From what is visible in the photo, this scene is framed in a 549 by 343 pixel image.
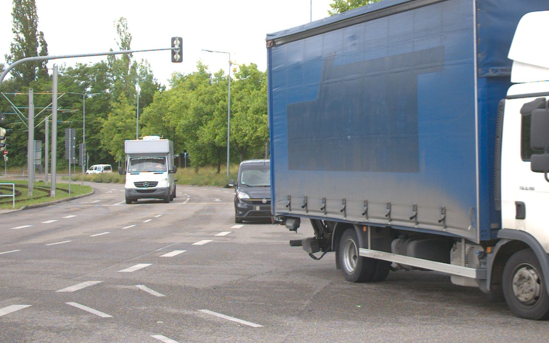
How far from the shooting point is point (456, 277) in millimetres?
12445

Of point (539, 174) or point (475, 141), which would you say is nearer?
point (539, 174)

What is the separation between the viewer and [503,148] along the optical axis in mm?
11632

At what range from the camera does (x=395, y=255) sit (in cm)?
1419

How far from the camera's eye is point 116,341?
1009 centimetres

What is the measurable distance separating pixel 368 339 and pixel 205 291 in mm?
4598

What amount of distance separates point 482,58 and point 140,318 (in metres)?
4.73

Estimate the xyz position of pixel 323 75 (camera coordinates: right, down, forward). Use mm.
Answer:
(708, -1377, 15722)

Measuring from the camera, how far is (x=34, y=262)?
1943 centimetres

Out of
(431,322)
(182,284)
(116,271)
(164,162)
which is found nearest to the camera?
(431,322)

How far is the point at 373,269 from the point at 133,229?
15141mm

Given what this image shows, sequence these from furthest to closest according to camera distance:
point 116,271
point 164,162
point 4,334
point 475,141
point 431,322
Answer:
point 164,162 → point 116,271 → point 475,141 → point 431,322 → point 4,334

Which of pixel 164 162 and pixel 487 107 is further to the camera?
pixel 164 162

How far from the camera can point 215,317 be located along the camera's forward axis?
11834 mm

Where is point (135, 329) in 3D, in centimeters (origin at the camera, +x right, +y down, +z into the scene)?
(-139, 157, 1088)

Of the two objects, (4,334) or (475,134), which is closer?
(4,334)

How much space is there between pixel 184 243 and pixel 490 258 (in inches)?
509

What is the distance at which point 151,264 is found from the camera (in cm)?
1904

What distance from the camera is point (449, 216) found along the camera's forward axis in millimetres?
12398

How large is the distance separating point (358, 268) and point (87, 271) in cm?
498

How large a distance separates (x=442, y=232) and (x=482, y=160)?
1.03m

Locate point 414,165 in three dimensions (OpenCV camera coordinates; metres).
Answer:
(1.69, -0.08, 13.13)

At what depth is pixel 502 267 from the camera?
11677mm
